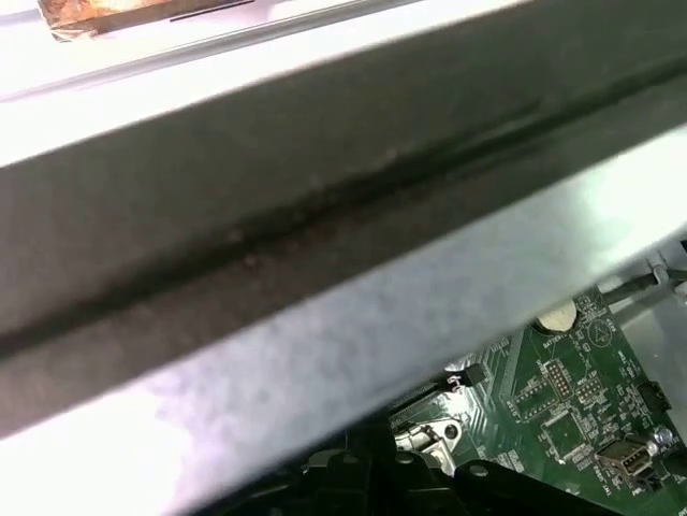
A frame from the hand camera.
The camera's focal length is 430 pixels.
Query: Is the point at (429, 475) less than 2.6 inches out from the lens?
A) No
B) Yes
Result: A)
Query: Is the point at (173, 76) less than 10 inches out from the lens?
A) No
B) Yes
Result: B)
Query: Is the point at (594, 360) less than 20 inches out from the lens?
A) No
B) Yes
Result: B)
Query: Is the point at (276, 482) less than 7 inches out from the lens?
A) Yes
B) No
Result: A)
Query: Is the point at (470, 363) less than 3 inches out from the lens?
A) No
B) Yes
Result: A)
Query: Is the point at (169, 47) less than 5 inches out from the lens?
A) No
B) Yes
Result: A)
